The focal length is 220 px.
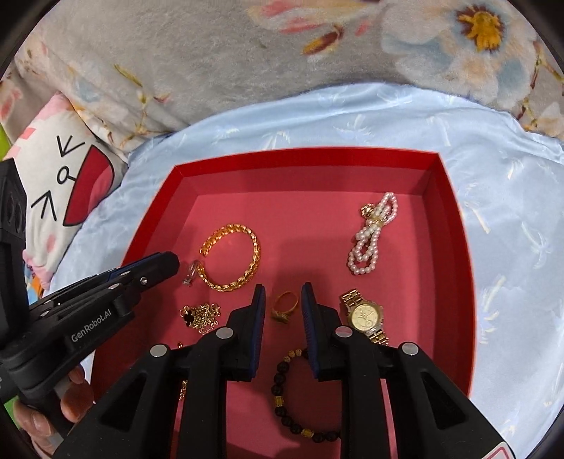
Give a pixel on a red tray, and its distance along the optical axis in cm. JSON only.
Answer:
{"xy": [303, 159], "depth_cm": 16.3}

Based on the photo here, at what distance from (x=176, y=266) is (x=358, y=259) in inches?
5.18

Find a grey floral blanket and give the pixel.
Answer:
[212, 53]

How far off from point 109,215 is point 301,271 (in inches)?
12.97

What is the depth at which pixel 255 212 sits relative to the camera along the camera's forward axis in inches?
7.71

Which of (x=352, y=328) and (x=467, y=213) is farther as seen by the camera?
(x=467, y=213)

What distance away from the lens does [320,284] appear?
149 millimetres

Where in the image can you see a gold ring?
(286,305)

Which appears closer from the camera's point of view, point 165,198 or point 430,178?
point 430,178

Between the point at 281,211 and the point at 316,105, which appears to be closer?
the point at 281,211

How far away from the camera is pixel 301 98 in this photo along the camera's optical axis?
22.8cm

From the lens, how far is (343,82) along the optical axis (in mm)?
216

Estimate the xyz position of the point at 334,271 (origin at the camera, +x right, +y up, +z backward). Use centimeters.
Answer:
(3.6, -2.4, -15.1)

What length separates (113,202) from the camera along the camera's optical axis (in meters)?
0.278

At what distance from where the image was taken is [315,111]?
0.738ft

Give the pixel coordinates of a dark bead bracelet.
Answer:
(293, 395)

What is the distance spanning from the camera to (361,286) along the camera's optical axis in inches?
5.52

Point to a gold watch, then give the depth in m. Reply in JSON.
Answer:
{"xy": [365, 316], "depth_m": 0.117}

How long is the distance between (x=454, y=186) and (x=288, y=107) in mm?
204

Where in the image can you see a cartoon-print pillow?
[63, 184]

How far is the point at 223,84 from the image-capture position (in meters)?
0.244

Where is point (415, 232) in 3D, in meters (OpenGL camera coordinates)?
(0.101, 0.004, -0.147)

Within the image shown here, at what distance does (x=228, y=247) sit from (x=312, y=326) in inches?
4.71
